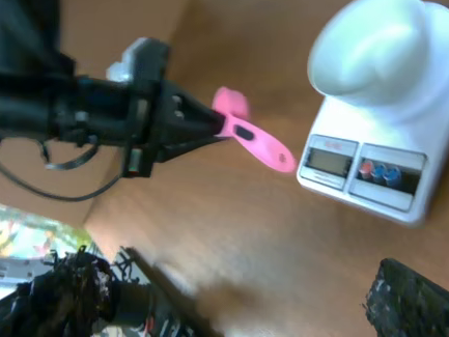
sideways move needed to align with the scale at (380, 141), in m? Answer: 0.141 to the right
Is the pink scoop at (255, 139) located at the right of the gripper, in this picture? Answer: Yes
Along the approach direction, how far must the gripper still advance to reach the scale at (380, 141), in m? Answer: 0.243
